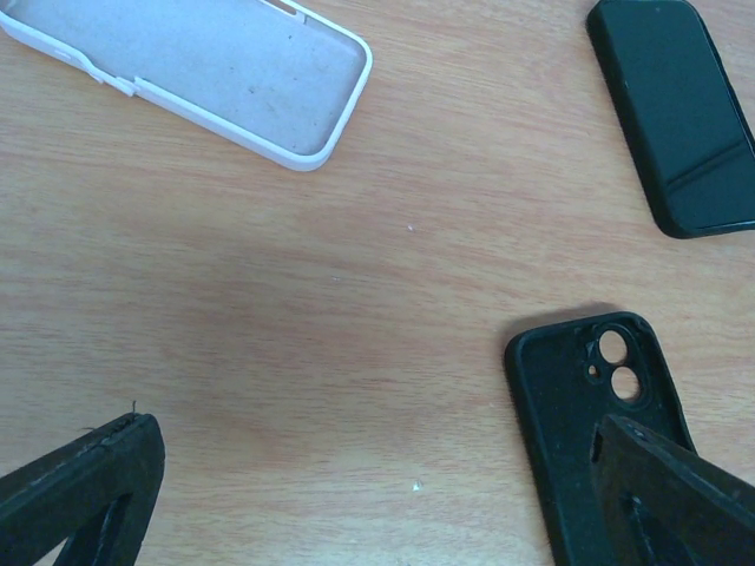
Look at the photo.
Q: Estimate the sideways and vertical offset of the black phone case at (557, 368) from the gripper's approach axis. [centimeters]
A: Right 8.0 cm / down 5.4 cm.
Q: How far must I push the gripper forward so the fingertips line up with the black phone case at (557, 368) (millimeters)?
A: 99 mm.
